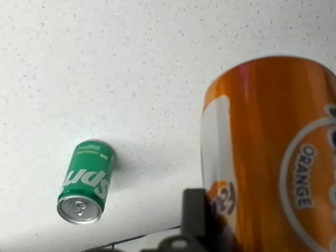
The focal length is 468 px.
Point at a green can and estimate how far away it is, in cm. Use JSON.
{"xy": [87, 178], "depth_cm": 55.6}
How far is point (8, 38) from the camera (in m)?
0.52
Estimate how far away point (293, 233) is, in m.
0.13
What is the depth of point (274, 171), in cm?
13.8
